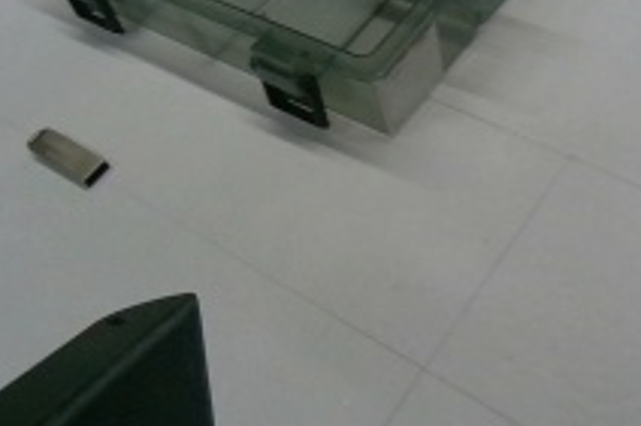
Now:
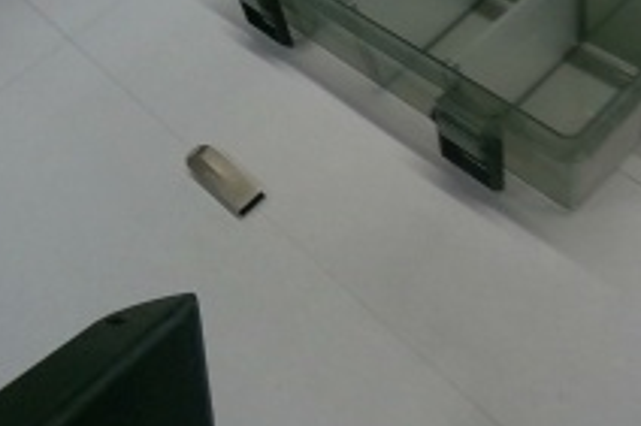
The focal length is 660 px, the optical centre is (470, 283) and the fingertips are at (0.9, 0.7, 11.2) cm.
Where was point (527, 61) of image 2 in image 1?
[337, 14]
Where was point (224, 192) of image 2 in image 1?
[69, 167]
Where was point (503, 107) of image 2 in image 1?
[312, 44]
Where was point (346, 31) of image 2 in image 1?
[165, 3]
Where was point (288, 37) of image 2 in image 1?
[118, 25]
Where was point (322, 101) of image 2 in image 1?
[156, 77]
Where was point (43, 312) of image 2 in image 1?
out of view
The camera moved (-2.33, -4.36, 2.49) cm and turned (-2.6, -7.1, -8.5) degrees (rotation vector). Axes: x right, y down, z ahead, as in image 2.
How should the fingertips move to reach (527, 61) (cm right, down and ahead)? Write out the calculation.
Same point in image 1: (337, 14)
Lens distortion: small
With the camera's turn undone = (337, 14) rotated by (2.6, 7.1, 8.5) degrees = (462, -29)
Disparity in y = -29 - 61 = -90 px
Pixels from centre = -29 - 283 = -312 px
Depth = (focal length * move down - pixels from centre * move ahead) / disparity = (660 * (-4.36) - (-312) * 2.49) / (-90) = (-2877.6 - (-776.88)) / (-90) = -2100.72 / (-90) = 23.3 cm
Right of the camera = (x - centre x) * depth / focal length = (527 - 470) * 23.3 / 660 = 2.0 cm
Down from the camera = (y - centre y) * depth / focal length = (61 - 283) * 23.3 / 660 = -7.8 cm
Offset = (right, down, depth) - fingertips = (2.0, -7.8, 23.3) - (0.9, 0.7, 11.2) = (1.1, -8.5, 12.1) cm
Is that point where the fingertips would close? no
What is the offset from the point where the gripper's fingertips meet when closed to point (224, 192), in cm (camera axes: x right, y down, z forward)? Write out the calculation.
Same point in image 1: (69, 167)
Lens distortion: small
With the camera's turn undone = (69, 167) rotated by (2.6, 7.1, 8.5) degrees = (192, 95)
Disparity in y = 95 - 192 = -97 px
Pixels from centre = 95 - 283 = -188 px
Depth = (focal length * move down - pixels from centre * move ahead) / disparity = (660 * (-4.36) - (-188) * 2.49) / (-97) = (-2877.6 - (-468.12)) / (-97) = -2409.48 / (-97) = 24.8 cm
Right of the camera = (x - centre x) * depth / focal length = (224 - 470) * 24.8 / 660 = -9.2 cm
Down from the camera = (y - centre y) * depth / focal length = (192 - 283) * 24.8 / 660 = -3.4 cm
Offset = (right, down, depth) - fingertips = (-9.2, -3.4, 24.8) - (0.9, 0.7, 11.2) = (-10.1, -4.1, 13.6) cm
Is that point where the fingertips would close? no
